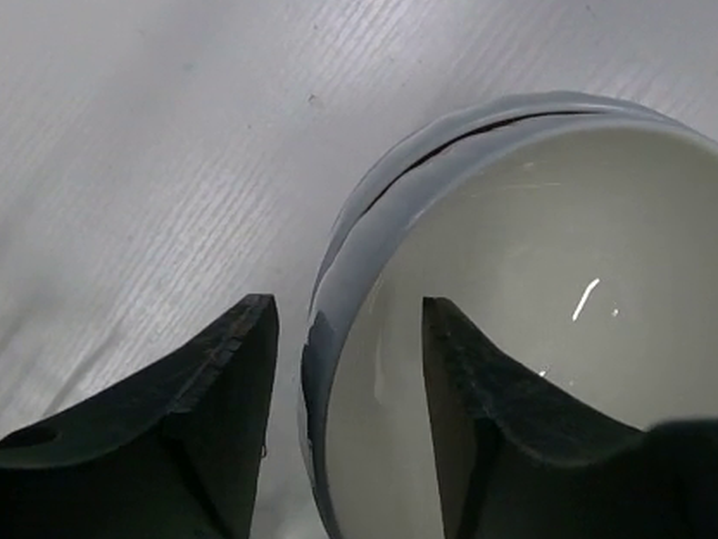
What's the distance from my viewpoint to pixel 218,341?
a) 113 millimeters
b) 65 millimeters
a
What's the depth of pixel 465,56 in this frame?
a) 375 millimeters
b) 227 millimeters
b
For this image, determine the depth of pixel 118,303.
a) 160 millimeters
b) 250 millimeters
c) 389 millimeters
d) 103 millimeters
b
